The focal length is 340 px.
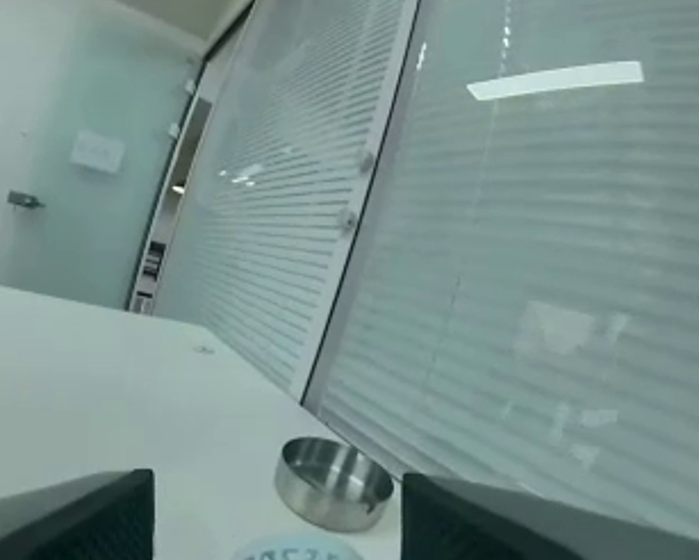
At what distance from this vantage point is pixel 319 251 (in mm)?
582

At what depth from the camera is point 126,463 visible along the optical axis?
19.6 cm

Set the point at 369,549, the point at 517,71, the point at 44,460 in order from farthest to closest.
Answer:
the point at 517,71 > the point at 369,549 > the point at 44,460

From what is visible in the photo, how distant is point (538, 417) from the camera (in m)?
0.295

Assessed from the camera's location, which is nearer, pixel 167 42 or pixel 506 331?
pixel 506 331

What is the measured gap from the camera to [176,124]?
1863mm

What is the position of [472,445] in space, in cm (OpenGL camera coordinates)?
(13.1, -16.4, -32.9)

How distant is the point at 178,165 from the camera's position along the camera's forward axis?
1.910m

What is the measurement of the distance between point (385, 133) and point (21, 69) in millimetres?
2173

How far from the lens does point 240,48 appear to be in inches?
50.90

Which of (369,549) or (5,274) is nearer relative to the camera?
(369,549)

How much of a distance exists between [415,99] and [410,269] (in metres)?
0.271

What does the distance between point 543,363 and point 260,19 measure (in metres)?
1.563

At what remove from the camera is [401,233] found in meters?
0.474

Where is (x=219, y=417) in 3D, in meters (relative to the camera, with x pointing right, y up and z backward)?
(-0.138, -0.151, -0.336)

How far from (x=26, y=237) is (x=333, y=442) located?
2.070 meters

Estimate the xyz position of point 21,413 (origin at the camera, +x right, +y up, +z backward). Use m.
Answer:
(-0.253, -0.103, -0.180)

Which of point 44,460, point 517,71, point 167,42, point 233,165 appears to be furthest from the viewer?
point 167,42

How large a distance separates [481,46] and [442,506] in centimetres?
55.1

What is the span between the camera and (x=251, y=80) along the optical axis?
3.488ft

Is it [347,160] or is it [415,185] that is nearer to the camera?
[415,185]

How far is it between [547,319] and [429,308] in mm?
137

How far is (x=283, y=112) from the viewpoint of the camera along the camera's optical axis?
2.713 ft
